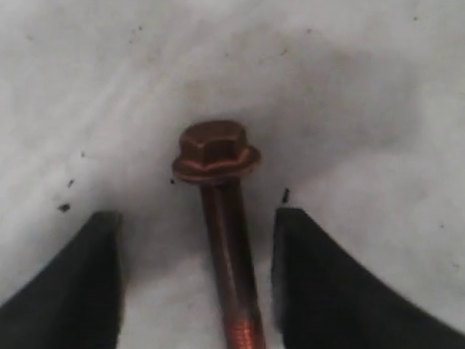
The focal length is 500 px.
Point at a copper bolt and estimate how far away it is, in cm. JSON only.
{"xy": [217, 156], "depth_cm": 11.2}
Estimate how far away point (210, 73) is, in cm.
12.2
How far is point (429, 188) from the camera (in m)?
0.140
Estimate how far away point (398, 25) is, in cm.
13.2
